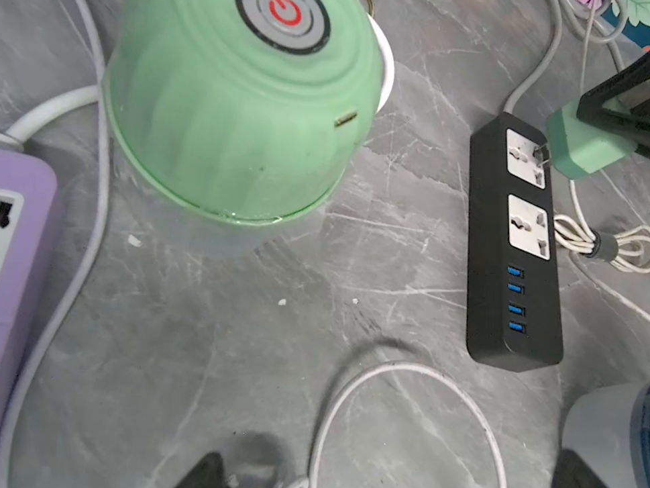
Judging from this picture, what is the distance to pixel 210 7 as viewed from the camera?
12.5 centimetres

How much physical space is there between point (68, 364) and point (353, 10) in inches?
6.34

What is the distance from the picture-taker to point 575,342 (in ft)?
0.972

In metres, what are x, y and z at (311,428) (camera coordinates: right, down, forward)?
(-0.004, 0.079, 0.214)

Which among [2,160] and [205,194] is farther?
[2,160]

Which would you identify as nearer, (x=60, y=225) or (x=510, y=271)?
(x=60, y=225)

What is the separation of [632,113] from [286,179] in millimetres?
198

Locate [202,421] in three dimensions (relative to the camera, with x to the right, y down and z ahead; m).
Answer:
(-0.048, 0.068, 0.200)

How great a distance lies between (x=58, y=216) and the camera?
7.59 inches

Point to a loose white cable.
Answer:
[400, 368]

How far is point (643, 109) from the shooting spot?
21.2 centimetres

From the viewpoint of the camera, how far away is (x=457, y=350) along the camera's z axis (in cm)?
25.7

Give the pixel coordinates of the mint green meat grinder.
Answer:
(237,92)

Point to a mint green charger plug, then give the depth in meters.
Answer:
(586,150), 0.242 meters

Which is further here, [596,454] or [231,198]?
[596,454]

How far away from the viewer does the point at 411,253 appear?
26.6 cm

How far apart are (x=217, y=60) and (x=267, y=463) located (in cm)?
15.5

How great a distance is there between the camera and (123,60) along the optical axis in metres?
0.139

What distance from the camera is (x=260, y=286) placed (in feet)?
0.741

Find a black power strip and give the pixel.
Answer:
(516, 260)
